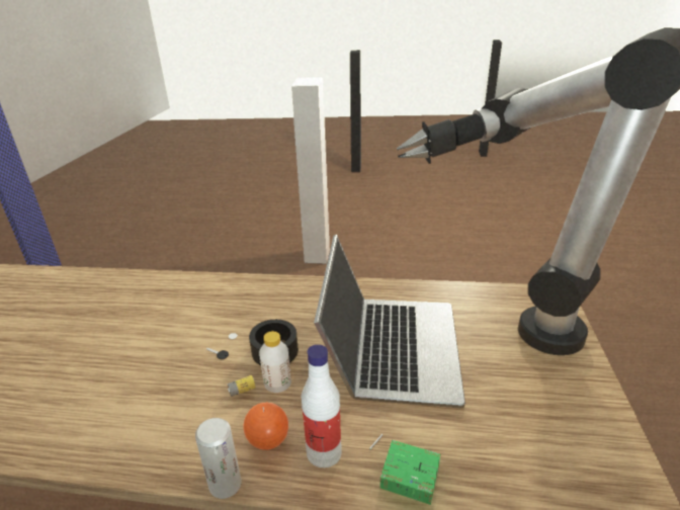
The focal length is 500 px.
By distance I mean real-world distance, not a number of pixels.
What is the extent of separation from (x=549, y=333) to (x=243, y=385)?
62.7 cm

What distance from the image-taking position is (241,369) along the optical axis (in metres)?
1.022

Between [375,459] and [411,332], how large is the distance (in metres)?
0.323

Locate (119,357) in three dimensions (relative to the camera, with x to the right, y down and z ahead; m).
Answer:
(-0.482, 0.225, 1.056)

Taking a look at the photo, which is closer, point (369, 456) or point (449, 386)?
point (369, 456)

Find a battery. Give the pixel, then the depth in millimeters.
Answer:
(241, 386), 954 millimeters

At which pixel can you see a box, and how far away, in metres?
[410, 472], 0.790 metres

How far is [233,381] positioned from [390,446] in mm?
325

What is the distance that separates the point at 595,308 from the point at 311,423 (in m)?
2.102

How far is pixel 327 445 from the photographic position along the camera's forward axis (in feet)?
2.626

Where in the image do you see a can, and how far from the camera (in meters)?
[219,457], 0.725 meters

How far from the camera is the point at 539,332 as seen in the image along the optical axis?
1.056 metres

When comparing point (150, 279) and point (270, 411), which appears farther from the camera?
point (150, 279)

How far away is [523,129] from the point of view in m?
1.124

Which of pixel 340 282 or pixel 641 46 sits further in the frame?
pixel 340 282

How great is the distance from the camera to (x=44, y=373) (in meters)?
1.016

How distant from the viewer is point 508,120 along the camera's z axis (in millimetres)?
1107

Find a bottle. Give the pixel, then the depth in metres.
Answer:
[321, 411], 0.756 metres

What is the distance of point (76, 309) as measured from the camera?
1207 mm

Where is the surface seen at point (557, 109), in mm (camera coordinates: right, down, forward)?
(399, -268, 959)

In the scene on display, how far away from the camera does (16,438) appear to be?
2.877 ft
